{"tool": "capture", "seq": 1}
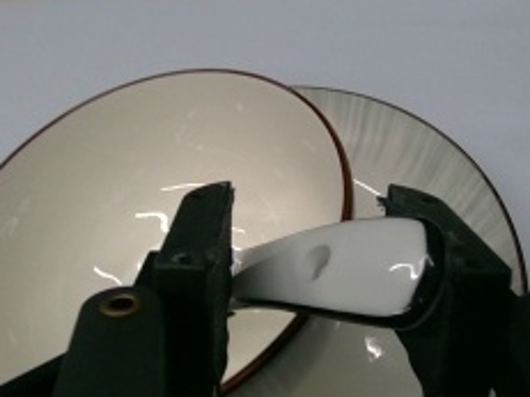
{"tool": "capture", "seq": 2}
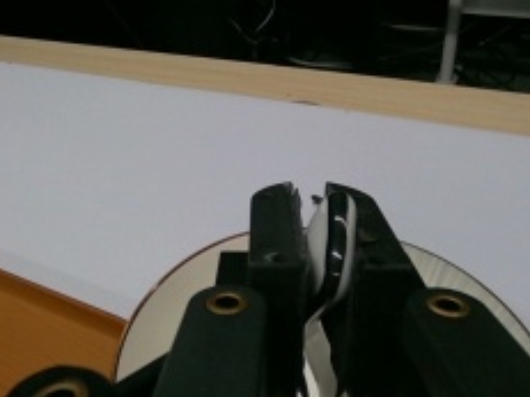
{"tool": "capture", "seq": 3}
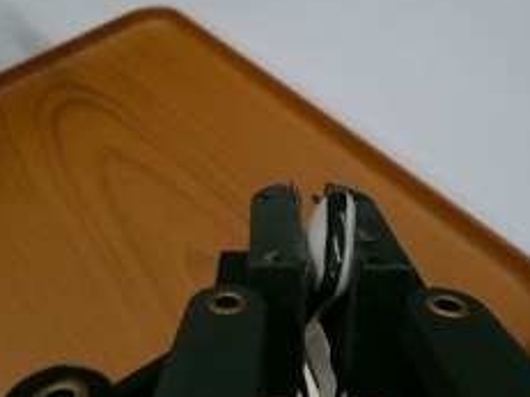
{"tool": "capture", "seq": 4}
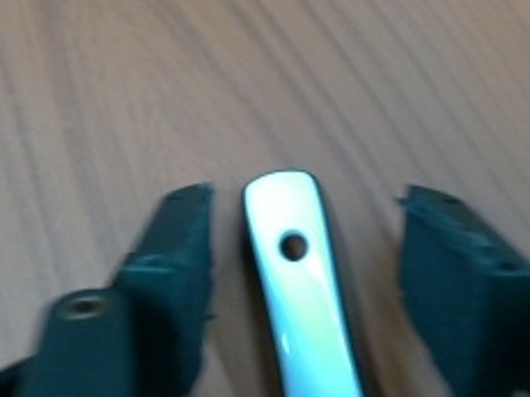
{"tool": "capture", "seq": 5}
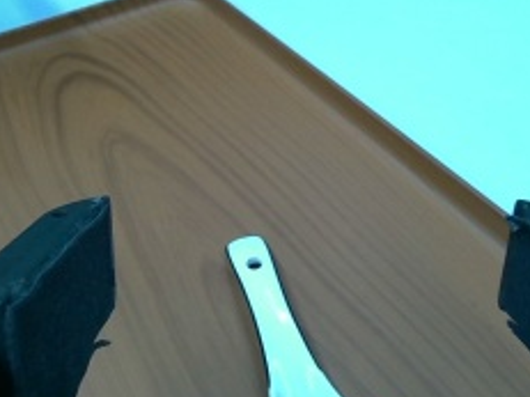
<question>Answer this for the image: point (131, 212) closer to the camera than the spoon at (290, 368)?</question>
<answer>no</answer>
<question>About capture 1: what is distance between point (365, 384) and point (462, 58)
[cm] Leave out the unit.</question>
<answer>17.7</answer>
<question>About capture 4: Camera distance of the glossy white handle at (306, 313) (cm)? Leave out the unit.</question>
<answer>9.8</answer>
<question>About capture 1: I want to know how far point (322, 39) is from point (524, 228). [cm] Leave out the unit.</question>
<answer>15.9</answer>
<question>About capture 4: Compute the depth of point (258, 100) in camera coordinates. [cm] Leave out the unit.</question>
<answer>12.6</answer>
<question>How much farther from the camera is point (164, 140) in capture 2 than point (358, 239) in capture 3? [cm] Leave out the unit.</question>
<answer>32.0</answer>
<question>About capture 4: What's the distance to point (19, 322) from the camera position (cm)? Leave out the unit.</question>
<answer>10.9</answer>
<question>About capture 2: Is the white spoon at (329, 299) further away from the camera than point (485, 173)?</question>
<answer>no</answer>
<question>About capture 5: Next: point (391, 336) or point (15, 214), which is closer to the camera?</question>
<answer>point (391, 336)</answer>
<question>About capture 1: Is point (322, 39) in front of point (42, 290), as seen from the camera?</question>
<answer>no</answer>
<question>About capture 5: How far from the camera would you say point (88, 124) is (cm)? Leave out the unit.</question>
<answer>28.1</answer>
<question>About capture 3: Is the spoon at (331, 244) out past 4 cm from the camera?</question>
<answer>yes</answer>
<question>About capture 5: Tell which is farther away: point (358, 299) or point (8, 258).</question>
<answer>point (358, 299)</answer>
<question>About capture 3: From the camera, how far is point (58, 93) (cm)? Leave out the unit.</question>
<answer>37.3</answer>
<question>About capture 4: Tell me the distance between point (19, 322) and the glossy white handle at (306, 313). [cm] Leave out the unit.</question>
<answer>6.3</answer>
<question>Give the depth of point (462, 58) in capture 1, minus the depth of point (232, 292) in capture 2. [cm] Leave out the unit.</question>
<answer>18.0</answer>
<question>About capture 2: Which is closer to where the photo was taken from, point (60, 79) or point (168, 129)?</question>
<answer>point (168, 129)</answer>
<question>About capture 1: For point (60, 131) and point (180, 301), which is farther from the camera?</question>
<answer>point (60, 131)</answer>
